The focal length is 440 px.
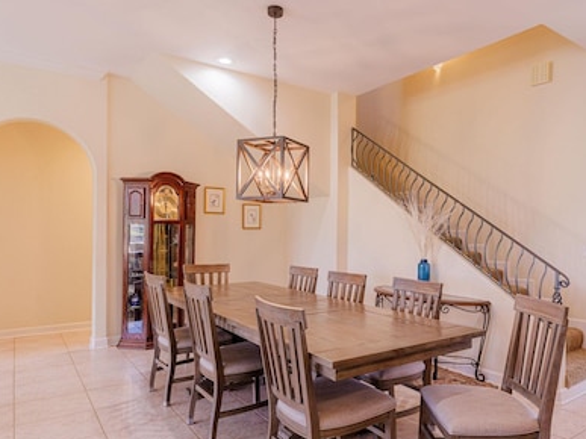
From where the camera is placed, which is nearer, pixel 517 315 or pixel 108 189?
pixel 517 315

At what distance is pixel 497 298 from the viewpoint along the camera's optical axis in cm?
385

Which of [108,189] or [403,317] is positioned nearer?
[403,317]

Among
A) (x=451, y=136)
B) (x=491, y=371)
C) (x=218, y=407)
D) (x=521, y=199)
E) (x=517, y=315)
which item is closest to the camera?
(x=517, y=315)

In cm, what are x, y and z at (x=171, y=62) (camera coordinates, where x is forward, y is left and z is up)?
(480, 121, 160)

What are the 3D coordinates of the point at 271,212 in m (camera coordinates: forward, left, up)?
(6.47, 0.27, 0.09)

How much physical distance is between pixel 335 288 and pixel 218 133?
2789 mm

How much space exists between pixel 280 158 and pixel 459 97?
3543mm

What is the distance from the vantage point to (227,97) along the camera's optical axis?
16.8ft

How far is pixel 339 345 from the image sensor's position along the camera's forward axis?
7.35ft

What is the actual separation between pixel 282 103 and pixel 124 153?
1958 millimetres

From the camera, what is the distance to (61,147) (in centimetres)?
628

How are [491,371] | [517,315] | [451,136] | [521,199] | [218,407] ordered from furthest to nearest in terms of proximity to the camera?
[451,136]
[521,199]
[491,371]
[218,407]
[517,315]

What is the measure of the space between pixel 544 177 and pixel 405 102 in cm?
259

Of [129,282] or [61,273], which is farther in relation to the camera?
[61,273]

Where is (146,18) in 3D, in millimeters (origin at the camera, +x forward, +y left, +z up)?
(3986, 1204, 1684)

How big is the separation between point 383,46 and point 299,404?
3423 mm

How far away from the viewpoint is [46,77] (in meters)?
5.20

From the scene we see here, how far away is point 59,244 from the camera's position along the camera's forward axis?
6293mm

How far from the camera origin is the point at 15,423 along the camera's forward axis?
337 centimetres

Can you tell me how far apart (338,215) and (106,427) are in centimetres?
347

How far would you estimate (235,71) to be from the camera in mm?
5167

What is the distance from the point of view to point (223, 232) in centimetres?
609
